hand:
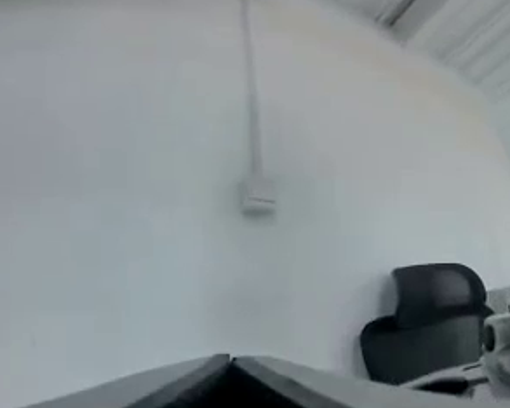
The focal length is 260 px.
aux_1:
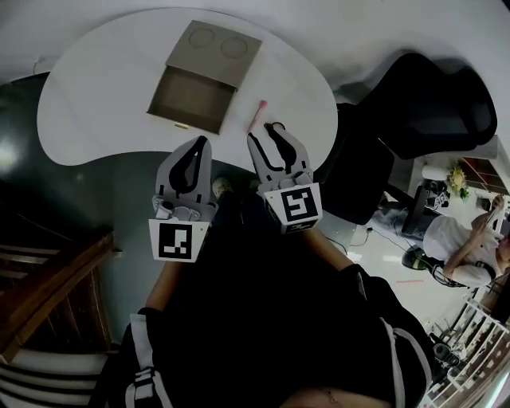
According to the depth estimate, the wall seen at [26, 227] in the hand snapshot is 19.0 in from the camera.
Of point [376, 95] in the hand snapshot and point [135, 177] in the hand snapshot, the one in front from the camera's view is point [135, 177] in the hand snapshot.
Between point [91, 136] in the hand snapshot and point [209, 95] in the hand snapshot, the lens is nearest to point [91, 136] in the hand snapshot.
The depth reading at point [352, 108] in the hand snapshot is 39.9 in.
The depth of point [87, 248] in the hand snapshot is 20.5 in.
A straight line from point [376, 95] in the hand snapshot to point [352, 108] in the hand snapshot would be 9.2 in long.
